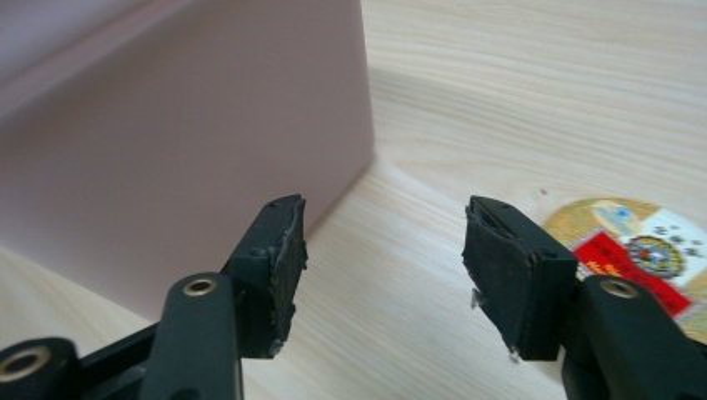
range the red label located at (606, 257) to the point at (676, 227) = 3.2 centimetres.
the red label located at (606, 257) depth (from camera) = 13.9 centimetres.
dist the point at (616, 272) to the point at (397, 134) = 13.7 centimetres.
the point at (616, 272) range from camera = 13.5 centimetres.
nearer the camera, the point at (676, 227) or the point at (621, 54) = The point at (676, 227).
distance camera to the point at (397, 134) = 23.0 centimetres.
